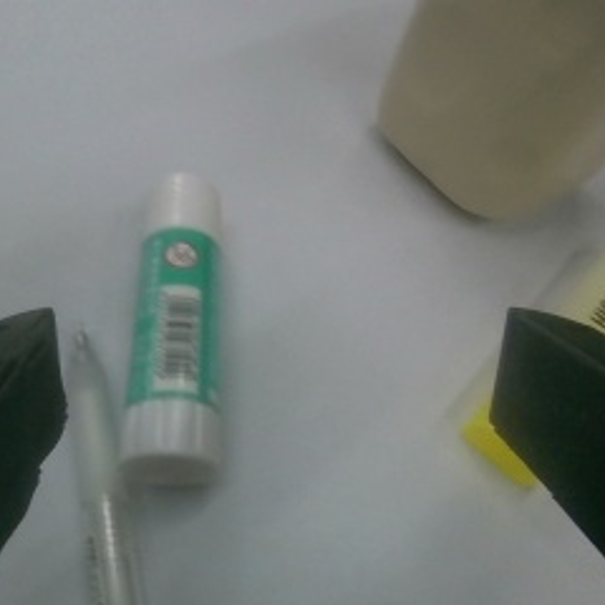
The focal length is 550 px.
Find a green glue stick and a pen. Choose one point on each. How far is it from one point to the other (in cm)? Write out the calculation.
Green glue stick: at (172, 427), depth: about 13.4 cm
Pen: at (104, 497), depth: about 14.5 cm
Difference in the image plane: about 2.9 cm
Depth difference = 14.5 - 13.4 = 1.1 cm
Straight-line distance = sqrt(difference in the image plane^2 + depth difference^2) = sqrt(2.9^2 + 1.1^2) = 3.1 cm
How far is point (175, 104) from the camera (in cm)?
24.4
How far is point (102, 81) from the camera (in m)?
0.25
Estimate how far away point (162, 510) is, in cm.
14.5
